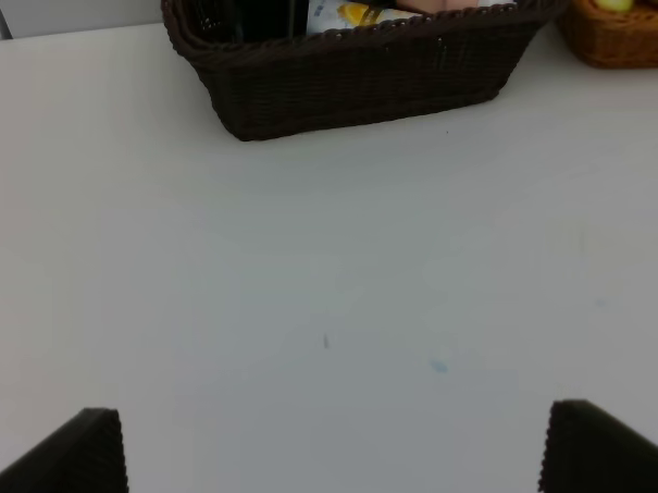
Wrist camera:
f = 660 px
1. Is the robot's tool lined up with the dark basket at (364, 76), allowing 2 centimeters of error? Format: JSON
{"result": false}
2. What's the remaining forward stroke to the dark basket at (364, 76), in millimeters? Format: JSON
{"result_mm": 416}
